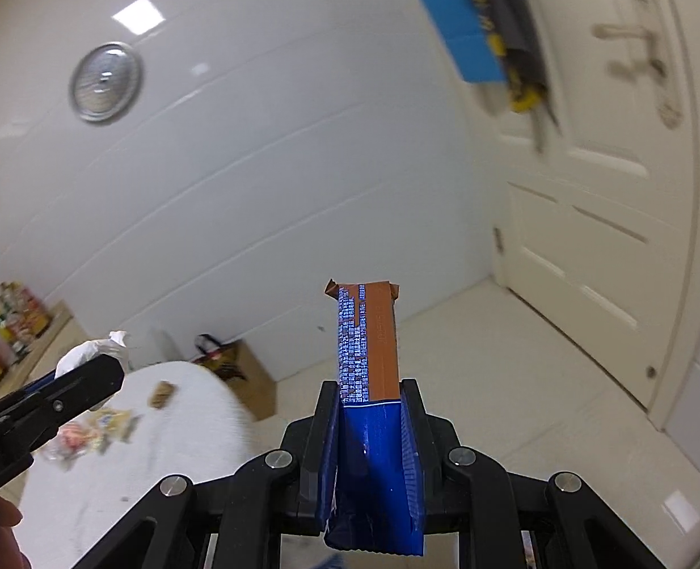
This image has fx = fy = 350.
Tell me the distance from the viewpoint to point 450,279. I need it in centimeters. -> approx. 141.0 cm
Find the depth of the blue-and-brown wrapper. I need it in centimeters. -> approx. 12.2 cm
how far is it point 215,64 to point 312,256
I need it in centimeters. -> approx. 74.7 cm
